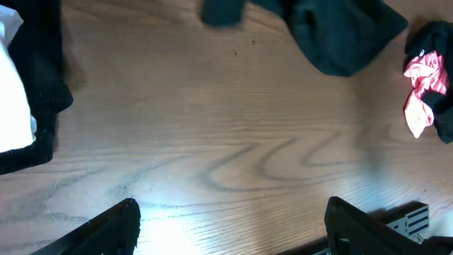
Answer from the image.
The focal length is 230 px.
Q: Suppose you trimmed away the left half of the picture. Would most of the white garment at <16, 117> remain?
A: no
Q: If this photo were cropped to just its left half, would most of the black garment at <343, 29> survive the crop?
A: no
